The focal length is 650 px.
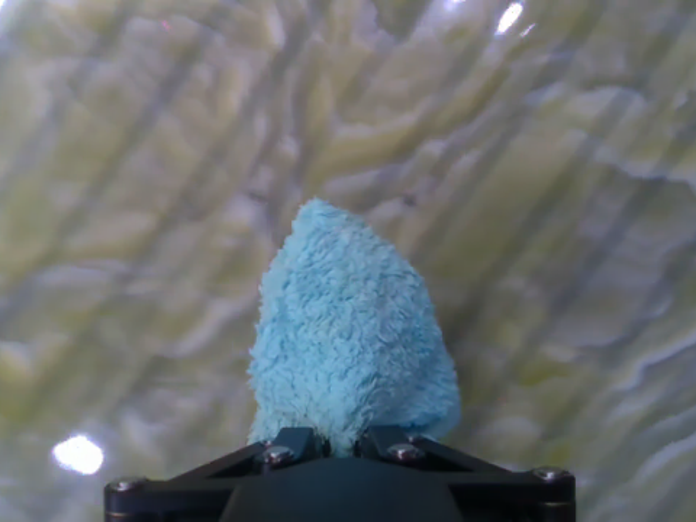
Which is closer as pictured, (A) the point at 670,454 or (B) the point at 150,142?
(B) the point at 150,142

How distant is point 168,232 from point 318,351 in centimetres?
18.1

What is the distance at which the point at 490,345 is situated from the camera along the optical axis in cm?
34.7

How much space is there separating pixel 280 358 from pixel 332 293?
2.3 centimetres

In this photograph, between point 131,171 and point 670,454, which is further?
point 670,454

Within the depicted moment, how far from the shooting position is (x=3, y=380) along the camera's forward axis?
0.340m

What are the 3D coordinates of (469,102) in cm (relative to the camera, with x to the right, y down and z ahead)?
(6.2, -8.1, 33.4)

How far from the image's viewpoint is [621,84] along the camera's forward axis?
33.5 centimetres

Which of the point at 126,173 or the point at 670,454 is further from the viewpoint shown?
the point at 670,454

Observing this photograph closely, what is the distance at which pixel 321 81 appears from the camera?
1.084 ft

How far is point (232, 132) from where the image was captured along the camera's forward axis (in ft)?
1.088

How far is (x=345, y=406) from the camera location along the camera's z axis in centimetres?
17.0

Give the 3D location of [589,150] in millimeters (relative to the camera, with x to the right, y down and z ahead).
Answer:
(125, -57, 338)

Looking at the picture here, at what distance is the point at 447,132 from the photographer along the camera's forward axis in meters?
0.335

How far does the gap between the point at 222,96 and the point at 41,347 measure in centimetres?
15.8

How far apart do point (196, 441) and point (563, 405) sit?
195 millimetres

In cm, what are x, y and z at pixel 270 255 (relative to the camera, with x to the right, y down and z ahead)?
(-4.0, -0.3, 33.8)

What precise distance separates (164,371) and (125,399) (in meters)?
0.025

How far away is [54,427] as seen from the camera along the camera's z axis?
0.343m

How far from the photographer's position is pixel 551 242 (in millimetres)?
342

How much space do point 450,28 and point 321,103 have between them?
7.5 centimetres
